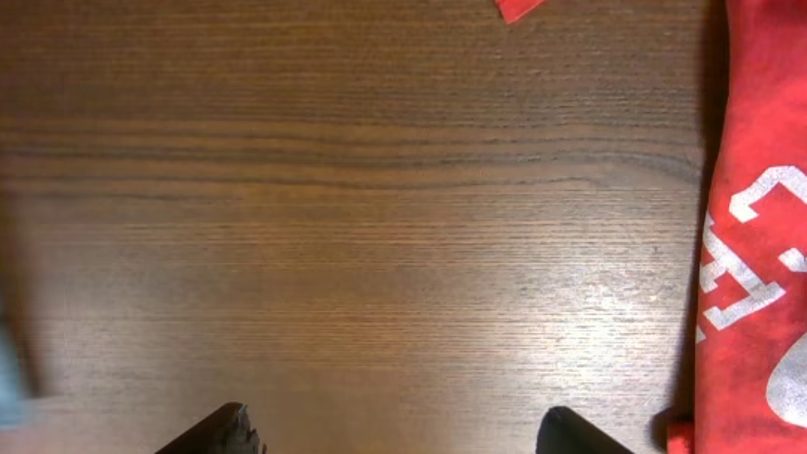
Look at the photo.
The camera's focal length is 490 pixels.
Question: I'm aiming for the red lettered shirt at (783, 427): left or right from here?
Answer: Right.

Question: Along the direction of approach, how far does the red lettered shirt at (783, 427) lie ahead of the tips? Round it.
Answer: About 10 cm.

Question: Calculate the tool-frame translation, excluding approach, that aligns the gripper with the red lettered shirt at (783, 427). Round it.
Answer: Right 18 cm; down 10 cm.

